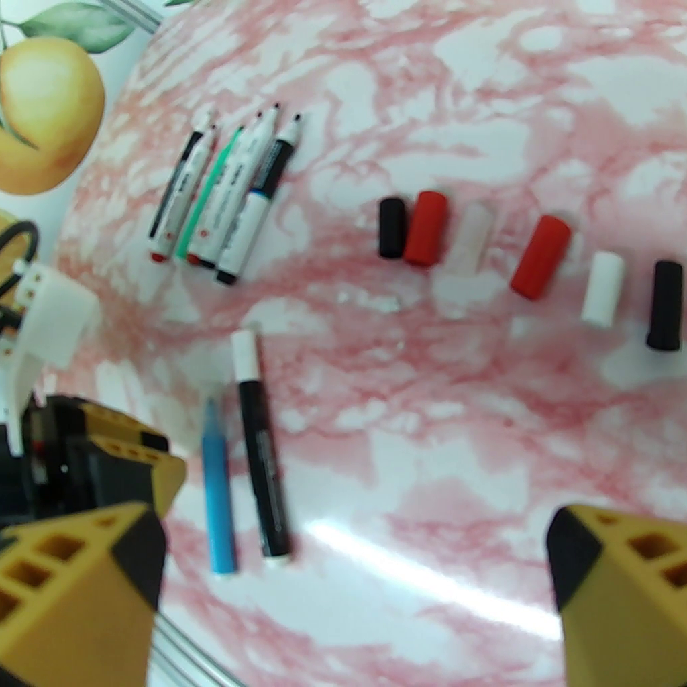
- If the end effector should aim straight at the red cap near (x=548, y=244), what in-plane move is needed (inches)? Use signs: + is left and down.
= [-3.3, -1.2]
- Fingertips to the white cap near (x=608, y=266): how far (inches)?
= 5.9
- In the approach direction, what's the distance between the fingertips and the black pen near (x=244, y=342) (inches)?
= 6.8
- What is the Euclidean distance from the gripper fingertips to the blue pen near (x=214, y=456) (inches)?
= 7.9
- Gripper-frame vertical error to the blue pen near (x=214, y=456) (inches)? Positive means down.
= +4.3
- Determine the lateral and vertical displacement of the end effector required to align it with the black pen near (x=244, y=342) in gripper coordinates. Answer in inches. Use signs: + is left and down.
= [+2.8, +1.9]
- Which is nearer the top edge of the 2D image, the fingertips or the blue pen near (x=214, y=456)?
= the blue pen near (x=214, y=456)
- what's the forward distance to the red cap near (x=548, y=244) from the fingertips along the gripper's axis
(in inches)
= 4.8
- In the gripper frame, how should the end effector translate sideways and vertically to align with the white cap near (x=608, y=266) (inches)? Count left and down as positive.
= [-4.1, -1.2]
